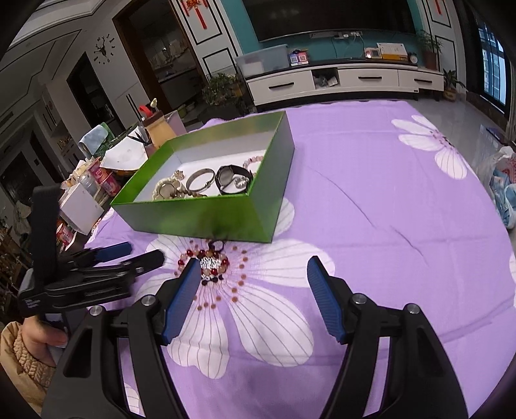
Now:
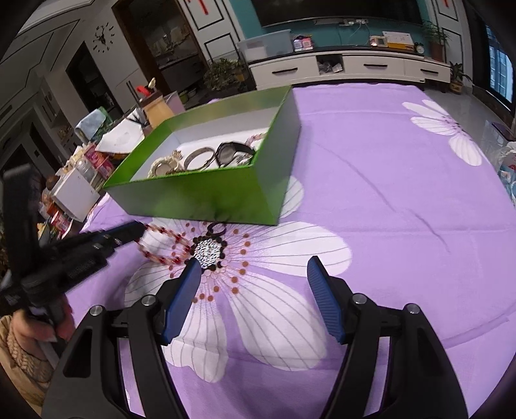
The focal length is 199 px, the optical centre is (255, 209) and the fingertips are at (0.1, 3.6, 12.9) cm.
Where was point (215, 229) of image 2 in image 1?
[216, 245]
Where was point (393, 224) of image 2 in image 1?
[374, 239]
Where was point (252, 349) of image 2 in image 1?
[250, 348]
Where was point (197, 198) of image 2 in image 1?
[200, 218]
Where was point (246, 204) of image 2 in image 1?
[243, 225]
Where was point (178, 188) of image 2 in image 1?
[182, 209]
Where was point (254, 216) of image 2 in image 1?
[250, 234]
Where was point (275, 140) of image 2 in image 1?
[270, 164]
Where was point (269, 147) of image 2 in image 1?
[264, 172]
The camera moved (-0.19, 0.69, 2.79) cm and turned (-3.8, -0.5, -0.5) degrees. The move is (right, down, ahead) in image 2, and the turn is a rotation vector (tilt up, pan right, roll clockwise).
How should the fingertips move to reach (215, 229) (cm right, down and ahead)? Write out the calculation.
Same point in image 1: (216, 245)
Lens distortion: small
Corrected for the turn = (216, 245) rotated by (3.8, 0.5, 0.5) degrees = (218, 231)
Disparity in x = 218 - 215 = 3 px, too small to triangulate
Depth ~ 21.7 cm
Right of the camera = (x - centre x) * depth / focal length = (215 - 255) * 21.7 / 199 = -4.4 cm
Down from the camera = (y - centre y) * depth / focal length = (229 - 209) * 21.7 / 199 = 2.2 cm
From the fingertips = (right, down, depth) - fingertips = (-4.4, 2.2, 21.7) - (0.1, 3.6, 12.9) = (-4.5, -1.4, 8.8) cm
Between the fingers? no
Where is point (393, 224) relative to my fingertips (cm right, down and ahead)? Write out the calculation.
Same point in image 1: (374, 239)
Lens distortion: too large to triangulate
Depth ~ 15.0 cm
Right of the camera ~ 12.7 cm
Down from the camera ~ 1.3 cm
From the fingertips = (right, down, depth) - fingertips = (12.7, 1.3, 15.0) - (0.1, 3.6, 12.9) = (12.6, -2.3, 2.1) cm
Between the fingers? no
